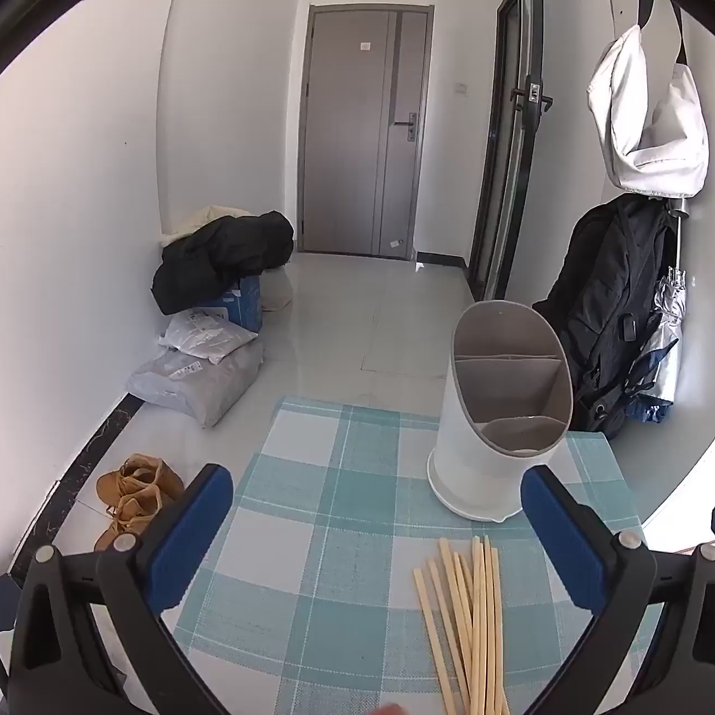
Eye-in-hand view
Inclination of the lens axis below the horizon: 32°
